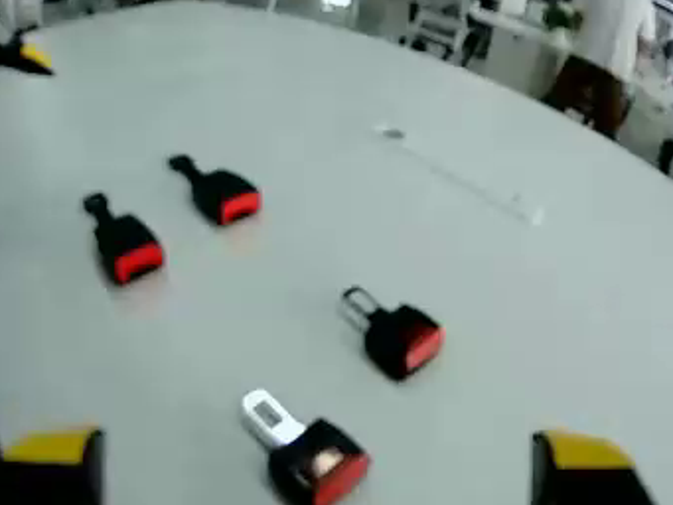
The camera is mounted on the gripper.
<question>How far off is the surface at 176,127 from the surface at 105,115 (cm)? Number only.</question>
<answer>12.5</answer>
<question>Camera-to-surface at 176,127 range (cm)? Number only.</question>
<answer>51.2</answer>
<question>Give me the range from the camera to the surface at 229,312. (Unit: cm) Number only.</question>
<answer>31.6</answer>
<question>What's the camera-distance offset of the surface at 105,115 beyond the surface at 115,421 (cm)? Number only.</question>
<answer>28.8</answer>
<question>Say how much deeper the surface at 320,184 sits than the surface at 231,300. (Unit: cm) Number only.</question>
<answer>14.2</answer>
<question>What's the camera depth reading for the surface at 344,174 (cm)? Number only.</question>
<answer>49.2</answer>
